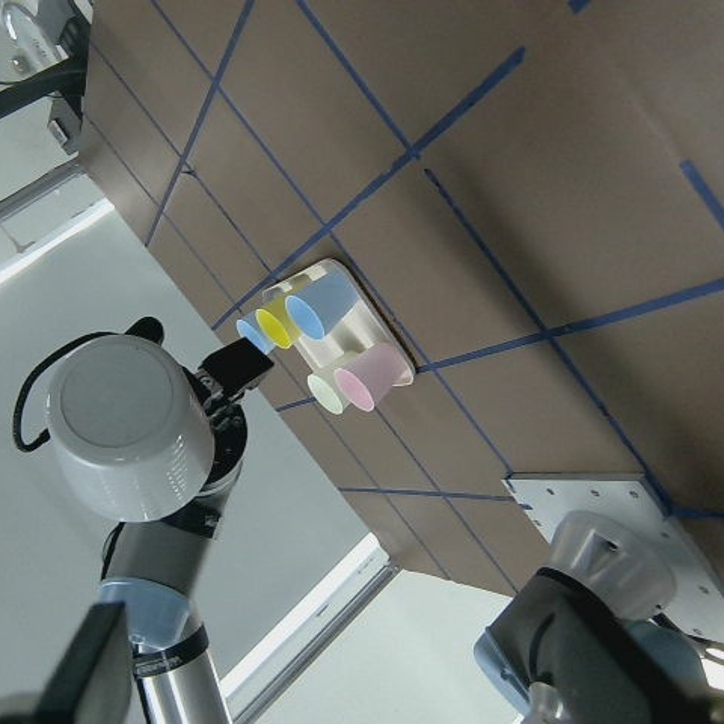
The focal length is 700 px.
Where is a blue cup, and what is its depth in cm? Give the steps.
Pixel: (315, 308)
Opposite edges: (295, 324), (354, 284)
Span in the image = √((354 - 295)² + (324 - 284)²) = 71 px
Physical span ≈ 10.4 cm
Depth = focal length × physical span / span in the image = 700 × 10.4 / 71 = 102.5 cm
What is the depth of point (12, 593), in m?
2.415
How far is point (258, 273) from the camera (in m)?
1.222
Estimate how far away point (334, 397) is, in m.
1.084
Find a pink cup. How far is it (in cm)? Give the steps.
Pixel: (371, 373)
Opposite edges: (347, 397), (395, 349)
Span in the image = √((395 - 347)² + (397 - 349)²) = 68 px
Physical span ≈ 10.1 cm
Depth = focal length × physical span / span in the image = 700 × 10.1 / 68 = 104.0 cm
